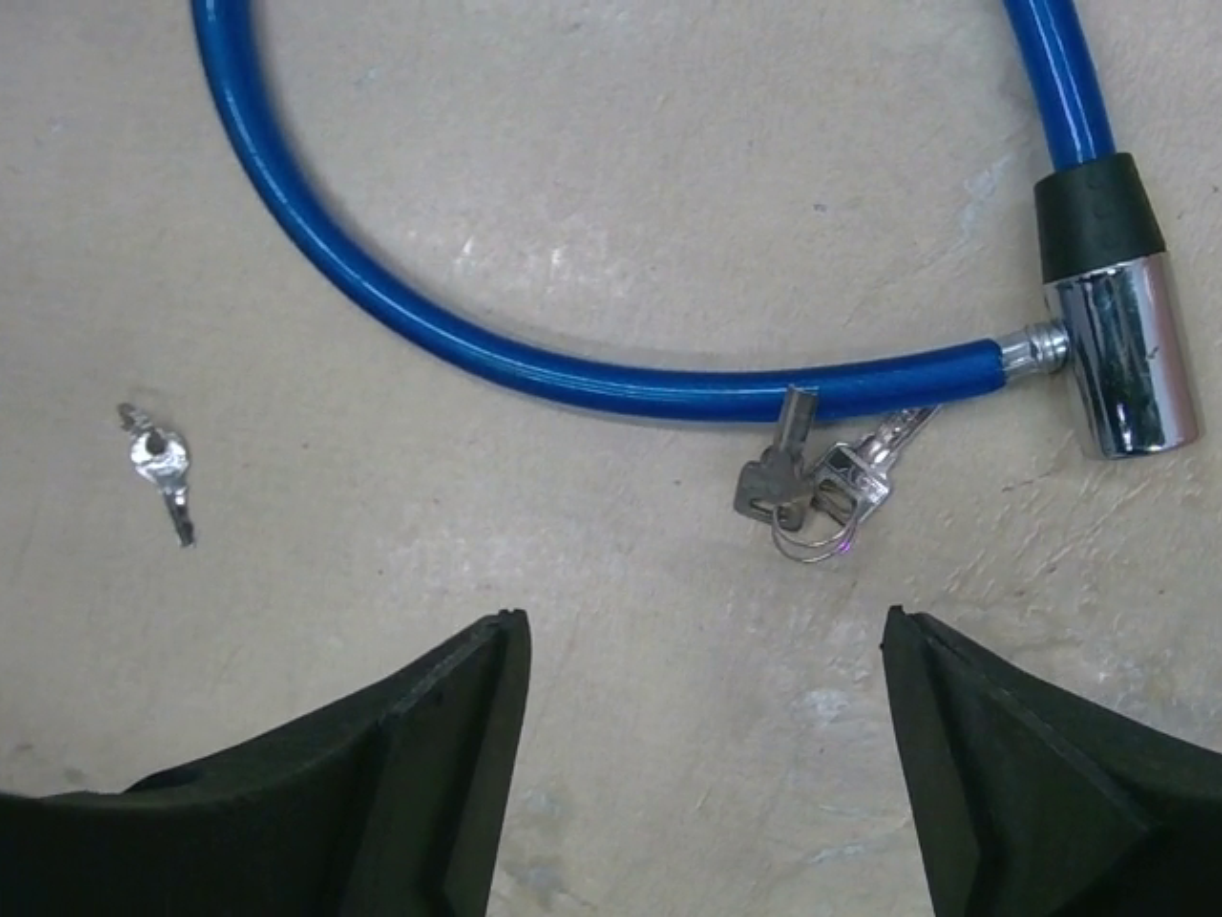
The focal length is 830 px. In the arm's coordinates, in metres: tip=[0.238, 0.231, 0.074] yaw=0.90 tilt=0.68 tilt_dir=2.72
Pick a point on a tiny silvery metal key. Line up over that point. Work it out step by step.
Tiny silvery metal key: at (848, 476)
Spot straight below the gripper: (759, 535)
Offset right in the picture ≈ 0.023 m
Offset up in the picture ≈ 0.017 m
Picture right, in the arm's axes = (cos(yaw), sin(yaw)) = (cos(0.90), sin(0.90)) = (0.622, 0.783)
Picture up, in the arm's axes = (-sin(yaw), cos(yaw)) = (-0.783, 0.622)
Move = offset right · picture right + offset up · picture up = 0.023 · (0.622, 0.783) + 0.017 · (-0.783, 0.622) = (0.001, 0.029) m
Target = tip + move = (0.238, 0.231) + (0.001, 0.029) = (0.239, 0.260) m
Length of the move = √(0.001² + 0.029²) = 0.029 m
Already lined up (within 0.02 m)? 0.029 ≥ 0.02, so no
